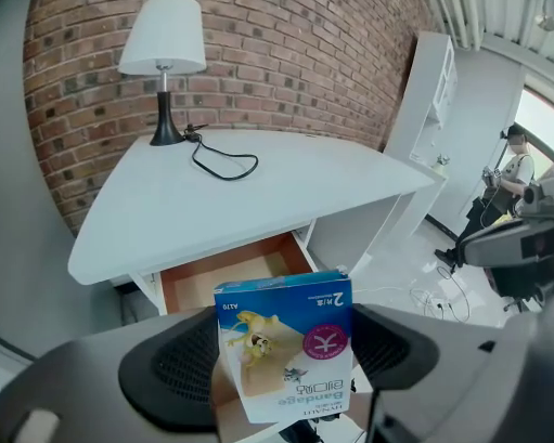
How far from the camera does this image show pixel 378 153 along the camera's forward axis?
0.85 metres

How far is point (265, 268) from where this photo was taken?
40.4 cm

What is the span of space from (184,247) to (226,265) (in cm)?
26.3

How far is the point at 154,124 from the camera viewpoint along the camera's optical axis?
46.0cm

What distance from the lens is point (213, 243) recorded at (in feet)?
0.47

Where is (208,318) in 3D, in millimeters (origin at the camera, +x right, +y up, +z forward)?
(-35, -48, 71)

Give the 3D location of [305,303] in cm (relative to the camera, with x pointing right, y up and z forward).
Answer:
(1.5, -4.3, 7.9)

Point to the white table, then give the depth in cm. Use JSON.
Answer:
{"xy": [258, 196], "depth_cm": 21.3}

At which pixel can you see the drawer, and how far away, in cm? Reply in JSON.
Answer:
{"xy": [223, 276], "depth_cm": 36.4}

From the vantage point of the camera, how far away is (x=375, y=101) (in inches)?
37.03

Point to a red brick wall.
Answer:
[291,29]

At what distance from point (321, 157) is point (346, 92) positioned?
29.36 inches

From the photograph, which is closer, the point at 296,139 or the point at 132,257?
the point at 132,257

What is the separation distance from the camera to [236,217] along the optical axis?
0.17 metres

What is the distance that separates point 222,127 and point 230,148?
33.1cm

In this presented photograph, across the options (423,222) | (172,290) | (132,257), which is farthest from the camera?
(423,222)

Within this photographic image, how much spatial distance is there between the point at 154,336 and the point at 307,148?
1.825 feet

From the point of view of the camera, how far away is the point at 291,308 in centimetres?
7.9

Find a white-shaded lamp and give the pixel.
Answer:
[162, 54]

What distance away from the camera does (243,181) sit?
0.790 feet

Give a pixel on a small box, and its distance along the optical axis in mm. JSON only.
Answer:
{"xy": [286, 343], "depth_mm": 78}

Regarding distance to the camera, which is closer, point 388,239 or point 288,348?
point 288,348
